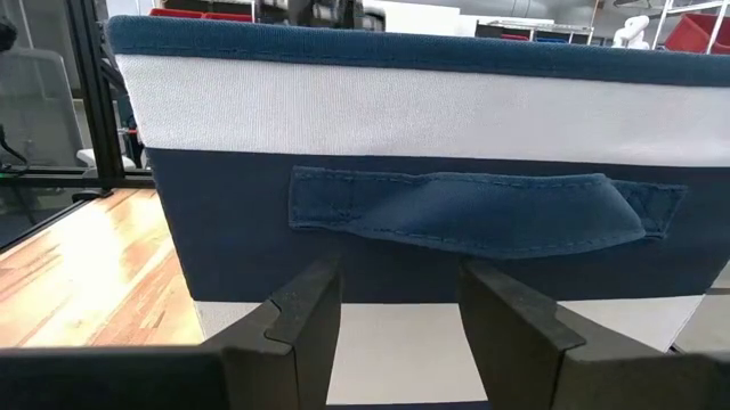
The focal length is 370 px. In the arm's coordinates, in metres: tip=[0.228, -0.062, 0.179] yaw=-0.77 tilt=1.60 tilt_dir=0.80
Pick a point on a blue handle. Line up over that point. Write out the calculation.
Blue handle: pixel (485, 212)
Going straight down, the gripper lands at: (401, 269)
Offset right in the image ≈ 0.023 m
Offset up in the image ≈ 0.005 m
Image right, in the arm's axes = (cos(yaw), sin(yaw)) = (cos(-0.77), sin(-0.77)) = (0.718, -0.696)
Image up, in the arm's axes = (-sin(yaw), cos(yaw)) = (0.696, 0.718)
Move = offset right × image right + offset up × image up = 0.023 × (0.718, -0.696) + 0.005 × (0.696, 0.718) = (0.020, -0.012) m
Goal = tip + move = (0.228, -0.062) + (0.020, -0.012) = (0.248, -0.074) m
Distance to move = √(0.020² + (-0.012)²) = 0.023 m
Lined up to begin with (within 0.02 m)? 0.023 ≥ 0.02, so no
